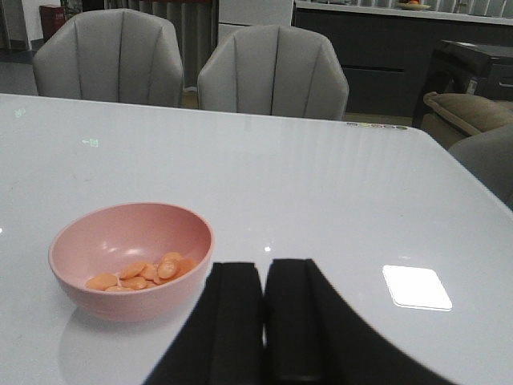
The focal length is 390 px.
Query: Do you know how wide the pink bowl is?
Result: Something like 4.8 in.
